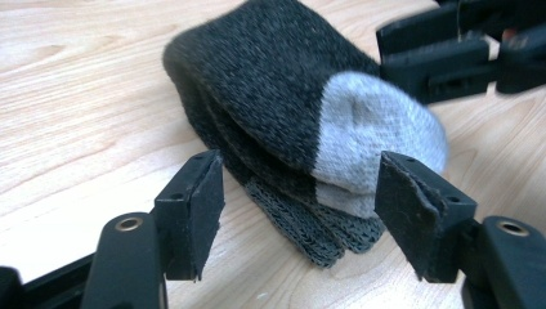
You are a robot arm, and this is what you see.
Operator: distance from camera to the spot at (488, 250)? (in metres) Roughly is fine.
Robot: 0.06 metres
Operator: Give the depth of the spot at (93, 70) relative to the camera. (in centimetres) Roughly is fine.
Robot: 23 centimetres
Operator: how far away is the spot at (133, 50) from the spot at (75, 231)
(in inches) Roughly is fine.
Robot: 8 inches
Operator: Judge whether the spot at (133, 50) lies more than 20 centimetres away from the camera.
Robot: yes
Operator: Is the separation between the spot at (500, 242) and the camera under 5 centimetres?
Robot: no
